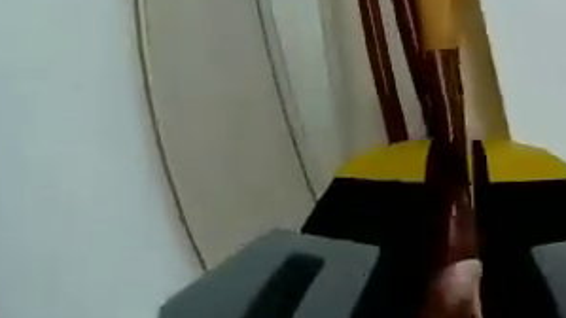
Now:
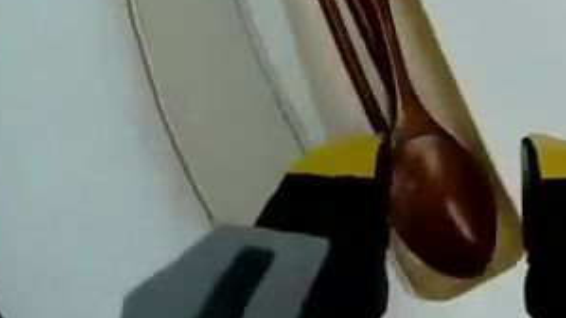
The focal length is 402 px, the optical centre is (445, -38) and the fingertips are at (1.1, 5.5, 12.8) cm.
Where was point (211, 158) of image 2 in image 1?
[205, 195]
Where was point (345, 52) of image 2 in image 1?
[389, 111]
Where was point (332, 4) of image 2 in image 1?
[385, 63]
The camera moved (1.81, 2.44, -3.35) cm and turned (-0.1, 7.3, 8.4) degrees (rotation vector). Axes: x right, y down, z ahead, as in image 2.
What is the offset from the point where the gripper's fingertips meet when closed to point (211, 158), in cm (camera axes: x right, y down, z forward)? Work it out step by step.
Same point in image 1: (205, 195)
Lens distortion: too large to triangulate
Estimated depth ≈ 12.6 cm
Right of the camera ≈ -9.3 cm
Down from the camera ≈ 7.8 cm
From the fingertips = (right, down, depth) − fingertips = (-9.3, 7.8, 12.6) − (1.1, 5.5, 12.8) = (-10.4, 2.3, -0.2) cm
Would the fingertips close on that exact spot? no
